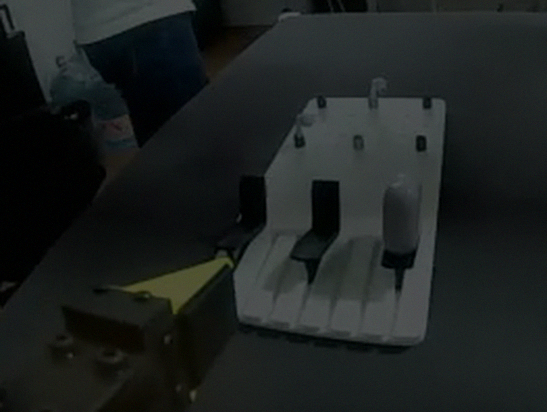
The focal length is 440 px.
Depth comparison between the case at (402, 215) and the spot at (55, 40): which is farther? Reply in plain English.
The spot at (55, 40).
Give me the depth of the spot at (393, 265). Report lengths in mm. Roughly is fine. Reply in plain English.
Close to 259 millimeters.
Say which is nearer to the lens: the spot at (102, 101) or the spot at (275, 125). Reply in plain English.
Closer: the spot at (275, 125)
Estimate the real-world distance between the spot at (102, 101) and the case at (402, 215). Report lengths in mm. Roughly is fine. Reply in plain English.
Straight line: 2044 millimeters.
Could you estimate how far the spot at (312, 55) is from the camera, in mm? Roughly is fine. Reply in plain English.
Estimated at 638 millimeters.
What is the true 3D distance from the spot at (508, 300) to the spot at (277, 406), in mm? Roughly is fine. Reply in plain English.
That's roughly 156 millimeters.
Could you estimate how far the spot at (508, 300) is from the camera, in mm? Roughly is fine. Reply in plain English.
It's about 247 millimeters away.
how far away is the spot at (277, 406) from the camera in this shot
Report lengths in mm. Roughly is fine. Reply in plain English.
Roughly 238 millimeters.
